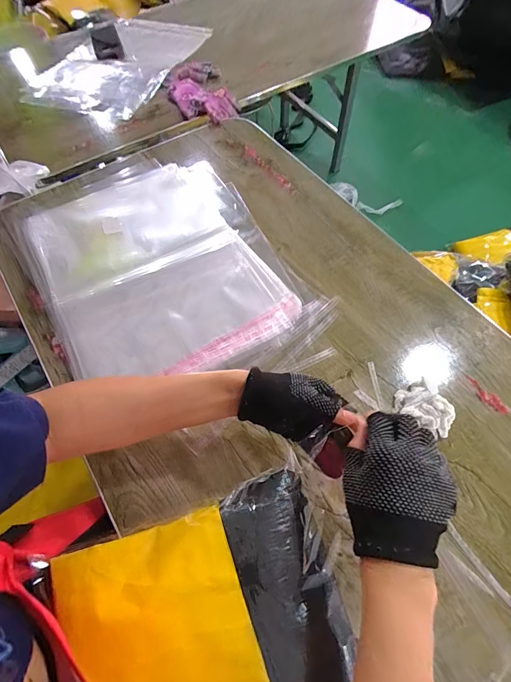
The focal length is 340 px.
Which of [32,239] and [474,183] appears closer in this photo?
[32,239]

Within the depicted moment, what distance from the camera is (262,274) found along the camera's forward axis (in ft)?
1.864

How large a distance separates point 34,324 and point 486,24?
6.620ft

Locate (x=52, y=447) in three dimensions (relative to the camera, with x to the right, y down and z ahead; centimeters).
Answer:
(-20.4, 10.7, 34.3)

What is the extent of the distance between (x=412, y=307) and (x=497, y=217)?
3.871 ft

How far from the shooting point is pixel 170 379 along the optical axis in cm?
37.0

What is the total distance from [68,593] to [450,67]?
2.230 meters

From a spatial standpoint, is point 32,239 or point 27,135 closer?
point 32,239

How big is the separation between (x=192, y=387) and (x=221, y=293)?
0.765ft

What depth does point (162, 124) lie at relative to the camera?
0.799 metres

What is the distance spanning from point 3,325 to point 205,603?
3.419 feet

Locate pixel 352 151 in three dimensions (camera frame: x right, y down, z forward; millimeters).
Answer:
(379, -738, 1329)

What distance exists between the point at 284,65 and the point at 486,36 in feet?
3.749

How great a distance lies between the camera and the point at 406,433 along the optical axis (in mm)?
295

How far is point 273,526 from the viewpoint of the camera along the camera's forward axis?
1.094ft

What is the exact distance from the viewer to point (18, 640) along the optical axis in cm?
22.7

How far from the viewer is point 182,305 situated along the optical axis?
21.97 inches

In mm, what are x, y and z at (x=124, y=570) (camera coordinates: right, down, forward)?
(-128, 224, 333)

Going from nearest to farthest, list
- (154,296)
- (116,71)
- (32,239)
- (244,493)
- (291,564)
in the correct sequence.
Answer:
(291,564)
(244,493)
(154,296)
(32,239)
(116,71)

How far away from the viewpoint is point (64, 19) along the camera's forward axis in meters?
1.864

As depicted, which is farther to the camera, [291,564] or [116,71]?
[116,71]

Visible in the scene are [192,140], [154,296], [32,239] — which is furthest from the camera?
[192,140]

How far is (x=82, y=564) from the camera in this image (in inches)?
13.40
